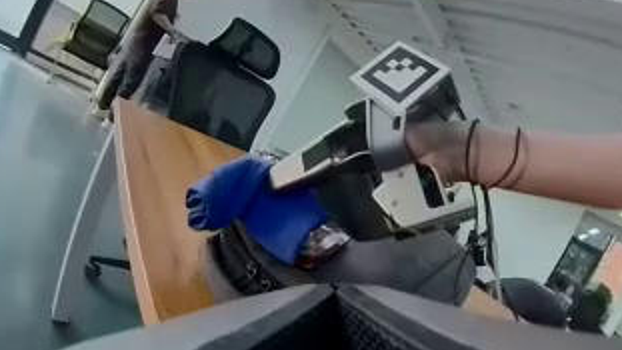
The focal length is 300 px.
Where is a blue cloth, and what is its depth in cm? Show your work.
Pixel: (235, 191)
Edges: (197, 182), (317, 226)
Apparent size = √((317 - 197)² + (226 - 182)²) = 128 px
Physical size ≈ 11.9 cm
Distance from the camera = focal length × physical size / apparent size = 300 × 11.9 / 128 = 27.9 cm
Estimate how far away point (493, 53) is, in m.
2.99
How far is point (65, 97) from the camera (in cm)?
243.4
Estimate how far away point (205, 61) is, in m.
1.15
